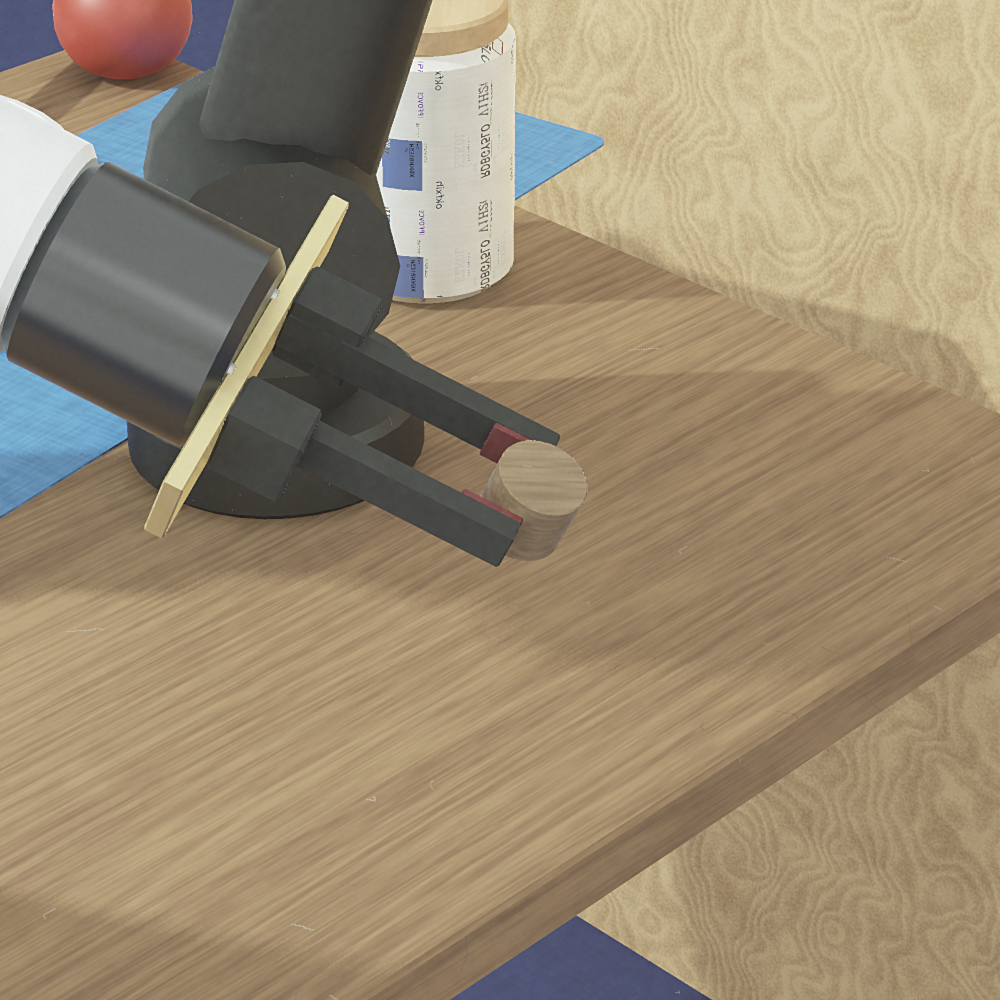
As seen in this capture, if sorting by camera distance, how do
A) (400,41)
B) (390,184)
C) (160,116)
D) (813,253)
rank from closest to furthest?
(400,41) → (160,116) → (390,184) → (813,253)

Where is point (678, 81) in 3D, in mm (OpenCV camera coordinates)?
(112, -263, 1814)

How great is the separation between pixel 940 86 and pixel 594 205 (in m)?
0.315

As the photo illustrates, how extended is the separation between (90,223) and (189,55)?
9.637 ft

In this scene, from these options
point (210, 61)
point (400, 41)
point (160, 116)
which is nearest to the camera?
point (400, 41)

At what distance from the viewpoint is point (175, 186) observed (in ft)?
3.943

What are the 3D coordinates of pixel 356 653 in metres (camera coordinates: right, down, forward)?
(-0.058, 0.062, 1.169)

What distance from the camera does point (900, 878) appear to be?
1947 millimetres

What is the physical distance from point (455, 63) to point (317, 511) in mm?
244

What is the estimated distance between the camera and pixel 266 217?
1.187 metres

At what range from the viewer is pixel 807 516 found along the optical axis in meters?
1.261

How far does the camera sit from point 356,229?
1196 mm

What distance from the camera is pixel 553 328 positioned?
1.408 metres

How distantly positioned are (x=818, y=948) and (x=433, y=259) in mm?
805

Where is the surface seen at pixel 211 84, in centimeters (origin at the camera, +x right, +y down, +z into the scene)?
(-12.2, -17.5, 121.6)

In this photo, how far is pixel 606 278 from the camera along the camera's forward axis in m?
1.454

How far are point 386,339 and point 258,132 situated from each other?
0.521ft

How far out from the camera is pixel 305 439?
79.5cm

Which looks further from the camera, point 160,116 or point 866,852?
point 866,852

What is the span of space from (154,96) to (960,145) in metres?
0.465

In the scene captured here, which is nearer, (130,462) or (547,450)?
(547,450)

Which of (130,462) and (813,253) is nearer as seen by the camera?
(130,462)

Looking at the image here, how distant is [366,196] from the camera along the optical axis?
1.189 metres
